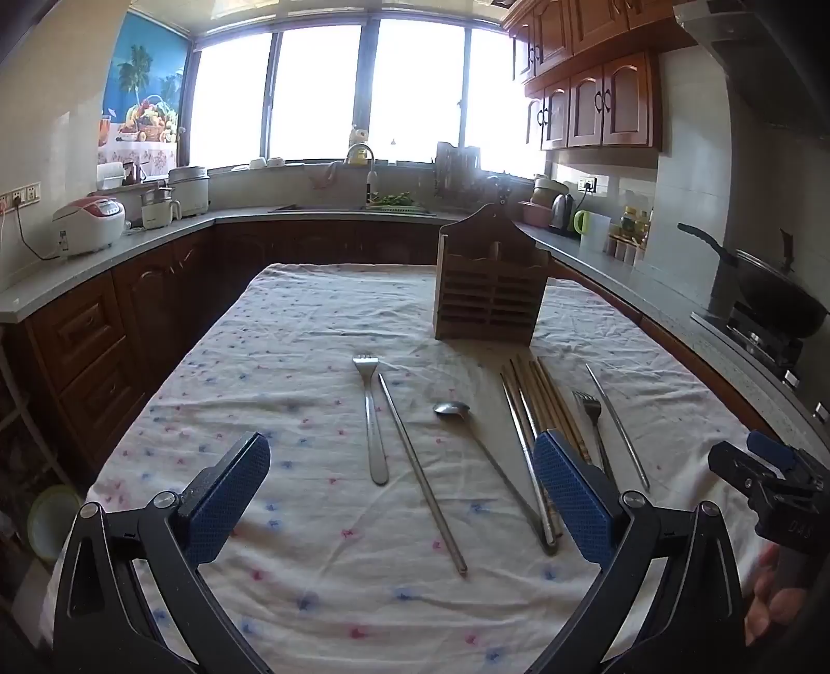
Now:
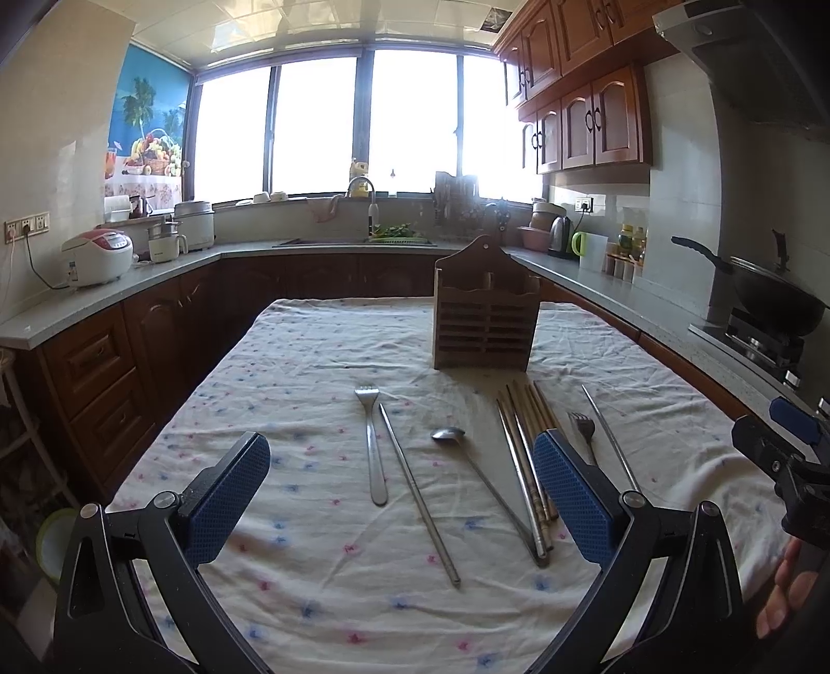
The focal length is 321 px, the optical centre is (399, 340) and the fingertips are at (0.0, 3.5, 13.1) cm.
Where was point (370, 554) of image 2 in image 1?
[370, 540]
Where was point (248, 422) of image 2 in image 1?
[239, 393]
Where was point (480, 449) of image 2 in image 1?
[485, 426]
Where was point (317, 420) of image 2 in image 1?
[313, 391]
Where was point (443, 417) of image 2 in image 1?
[445, 390]
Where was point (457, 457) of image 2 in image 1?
[461, 434]
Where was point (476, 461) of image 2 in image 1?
[481, 439]
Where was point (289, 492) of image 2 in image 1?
[284, 470]
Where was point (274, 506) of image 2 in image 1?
[268, 486]
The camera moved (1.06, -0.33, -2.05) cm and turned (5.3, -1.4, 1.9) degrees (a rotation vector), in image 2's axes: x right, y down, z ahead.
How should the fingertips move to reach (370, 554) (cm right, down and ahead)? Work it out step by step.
Match in image 1: (370, 540)
Lens distortion: too large to triangulate
Depth ≈ 18.4 cm
Right of the camera ≈ -2.0 cm
Down from the camera ≈ 14.7 cm
Offset = (right, down, depth) - fingertips = (-2.0, 14.7, 18.4) - (0.0, 3.5, 13.1) = (-2.0, 11.2, 5.3) cm
Between the fingers? no
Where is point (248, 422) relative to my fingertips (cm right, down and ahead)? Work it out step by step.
Match in image 1: (239, 393)
Lens distortion: too large to triangulate
Depth ≈ 31.0 cm
Right of the camera ≈ -16.2 cm
Down from the camera ≈ 8.9 cm
Offset = (right, down, depth) - fingertips = (-16.2, 8.9, 31.0) - (0.0, 3.5, 13.1) = (-16.2, 5.4, 17.9) cm
Between the fingers? no
